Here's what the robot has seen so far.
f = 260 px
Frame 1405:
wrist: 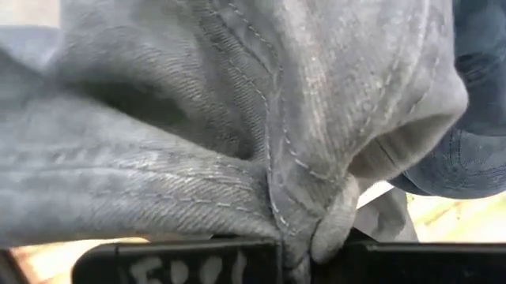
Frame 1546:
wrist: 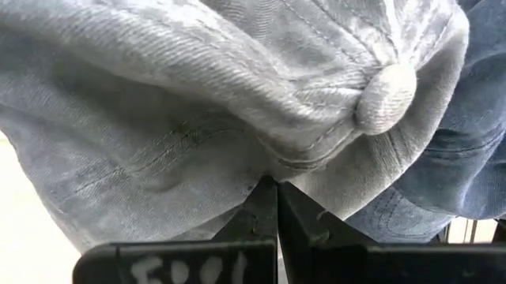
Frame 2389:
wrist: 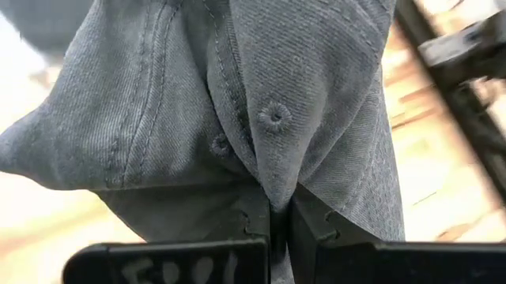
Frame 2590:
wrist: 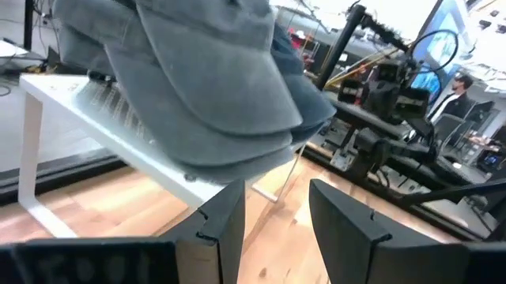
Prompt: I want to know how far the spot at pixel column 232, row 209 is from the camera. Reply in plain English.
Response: 75 mm or so.

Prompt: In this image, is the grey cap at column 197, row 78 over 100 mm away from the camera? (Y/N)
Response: Y

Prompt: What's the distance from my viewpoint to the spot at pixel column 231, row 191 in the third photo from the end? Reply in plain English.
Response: I'd say 99 mm.

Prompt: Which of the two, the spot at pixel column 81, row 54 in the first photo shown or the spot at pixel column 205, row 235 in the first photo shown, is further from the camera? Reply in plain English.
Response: The spot at pixel column 81, row 54 in the first photo shown is the more distant one.

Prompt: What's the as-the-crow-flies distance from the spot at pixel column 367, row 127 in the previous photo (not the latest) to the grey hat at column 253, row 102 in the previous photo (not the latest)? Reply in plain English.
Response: 56 mm

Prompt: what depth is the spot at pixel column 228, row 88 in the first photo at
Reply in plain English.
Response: Its depth is about 97 mm.

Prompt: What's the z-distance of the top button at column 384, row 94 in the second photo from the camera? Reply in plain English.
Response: 74 mm.

